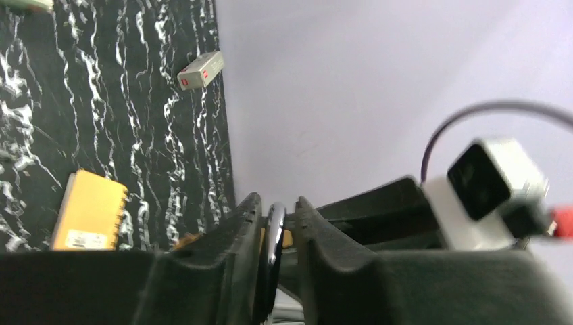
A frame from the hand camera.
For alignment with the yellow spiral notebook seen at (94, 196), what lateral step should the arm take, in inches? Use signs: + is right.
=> -9.6
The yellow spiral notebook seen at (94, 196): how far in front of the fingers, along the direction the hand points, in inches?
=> 5.1
